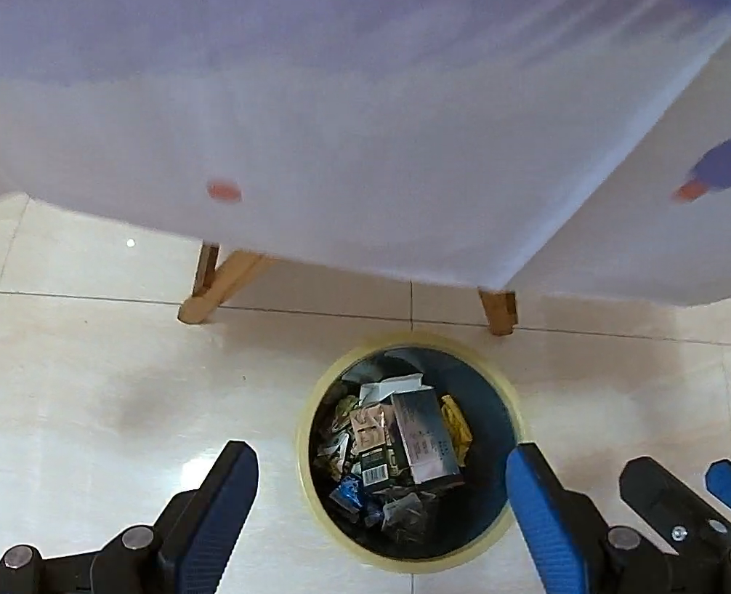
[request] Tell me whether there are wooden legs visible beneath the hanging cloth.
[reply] Yes, wooden legs show below the edge of the cloth.
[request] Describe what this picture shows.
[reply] A round bin with a pale yellow rim holds boxes and wrappers on a shiny tiled floor, next to a cloth-covered piece of furniture with wooden legs, with black and blue gripper fingers in the foreground.
[request] How far does the camera sit from the point @ (424, 436)? (in centimeters) Reply in plain English.
[reply] I'd estimate 48.9 cm.
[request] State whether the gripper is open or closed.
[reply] The gripper is open.
[request] Depth-wise, which is further back, the white-clothed table @ (324, 124) or the point at (168, 408)? Reply in plain English.
[reply] The point at (168, 408) is the more distant one.
